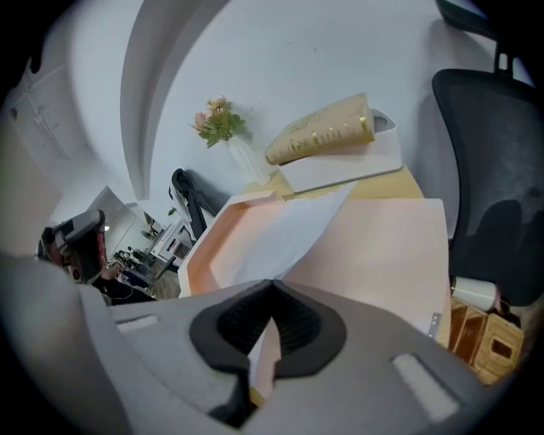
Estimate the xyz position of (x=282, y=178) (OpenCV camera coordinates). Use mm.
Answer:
(37, -140, 462)

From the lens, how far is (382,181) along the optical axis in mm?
201

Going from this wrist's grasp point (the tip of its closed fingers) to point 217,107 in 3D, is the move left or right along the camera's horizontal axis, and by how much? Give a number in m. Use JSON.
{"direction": "left", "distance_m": 0.168}

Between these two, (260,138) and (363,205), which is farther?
(260,138)

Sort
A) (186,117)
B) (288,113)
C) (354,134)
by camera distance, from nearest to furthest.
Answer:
1. (354,134)
2. (288,113)
3. (186,117)

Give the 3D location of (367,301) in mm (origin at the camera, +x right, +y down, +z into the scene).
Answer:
(115, 103, 118)

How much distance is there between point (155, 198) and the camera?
1.55m

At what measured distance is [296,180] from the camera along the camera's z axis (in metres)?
0.30

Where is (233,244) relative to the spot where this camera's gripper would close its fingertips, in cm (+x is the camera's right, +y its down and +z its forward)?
(-10.4, 2.5, 24.2)

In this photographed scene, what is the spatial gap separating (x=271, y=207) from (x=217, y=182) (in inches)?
22.75

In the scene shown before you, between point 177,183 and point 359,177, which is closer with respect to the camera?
point 359,177

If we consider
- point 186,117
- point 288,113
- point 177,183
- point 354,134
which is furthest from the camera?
point 177,183

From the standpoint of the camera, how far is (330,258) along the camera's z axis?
0.593 feet

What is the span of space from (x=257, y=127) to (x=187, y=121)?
375mm

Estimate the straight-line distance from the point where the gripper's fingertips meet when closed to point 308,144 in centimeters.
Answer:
21.9

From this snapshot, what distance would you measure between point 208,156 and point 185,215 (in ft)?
1.38

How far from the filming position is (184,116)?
1.457 feet

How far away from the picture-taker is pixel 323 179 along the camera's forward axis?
0.27 m

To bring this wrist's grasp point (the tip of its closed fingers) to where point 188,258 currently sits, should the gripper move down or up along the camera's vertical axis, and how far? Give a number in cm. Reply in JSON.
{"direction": "down", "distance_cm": 7.6}

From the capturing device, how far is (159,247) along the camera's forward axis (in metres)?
1.20

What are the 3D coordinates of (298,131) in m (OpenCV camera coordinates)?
(0.053, -0.174, 0.231)

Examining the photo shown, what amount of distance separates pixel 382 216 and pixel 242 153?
1.433ft

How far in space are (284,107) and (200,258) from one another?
0.55 m

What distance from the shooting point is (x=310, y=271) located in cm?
18.6

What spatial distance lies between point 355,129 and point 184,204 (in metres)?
0.93

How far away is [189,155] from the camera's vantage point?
2.106 ft

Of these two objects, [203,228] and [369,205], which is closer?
[369,205]
